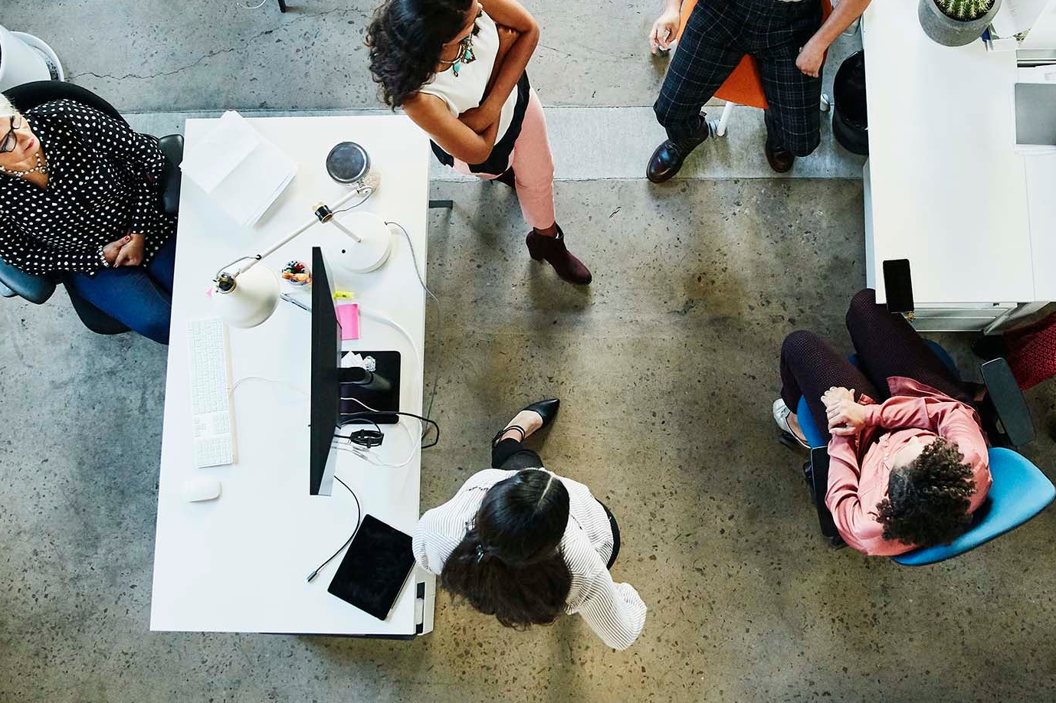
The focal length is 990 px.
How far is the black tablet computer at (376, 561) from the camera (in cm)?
244.3
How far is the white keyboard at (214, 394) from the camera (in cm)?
254.7
